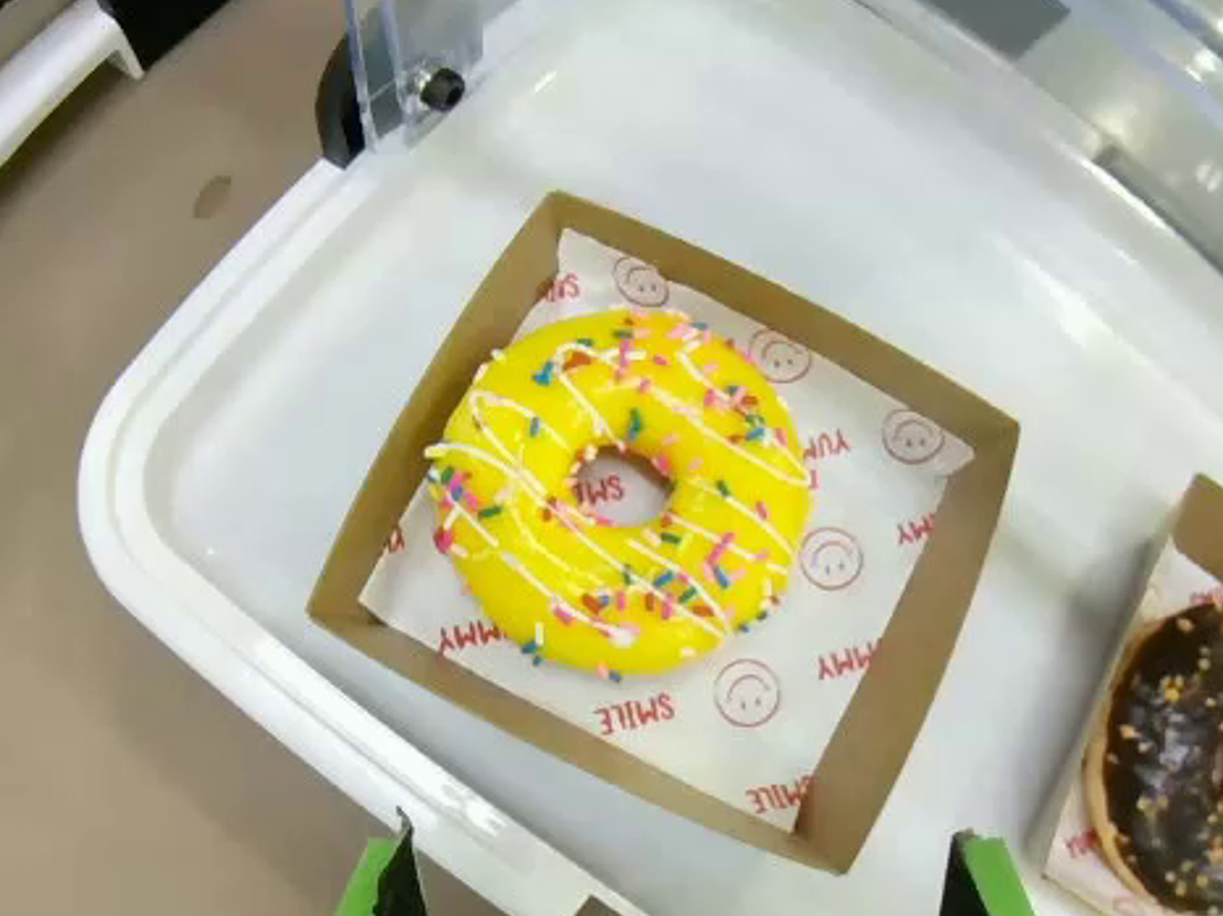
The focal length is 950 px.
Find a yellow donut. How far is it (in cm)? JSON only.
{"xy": [594, 594], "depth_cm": 21.4}
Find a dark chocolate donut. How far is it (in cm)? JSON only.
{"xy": [1213, 757], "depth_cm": 23.0}
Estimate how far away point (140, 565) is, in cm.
21.4
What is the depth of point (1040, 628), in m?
0.264
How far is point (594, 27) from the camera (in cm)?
26.6
